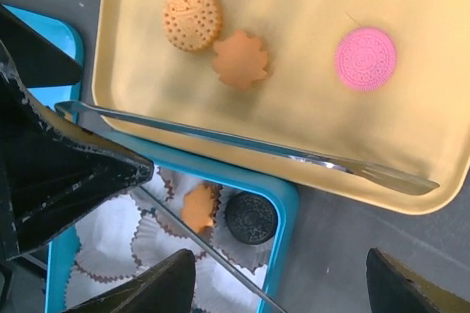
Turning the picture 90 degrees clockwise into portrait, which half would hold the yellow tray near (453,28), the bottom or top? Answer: bottom
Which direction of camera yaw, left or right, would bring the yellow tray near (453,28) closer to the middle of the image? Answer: right
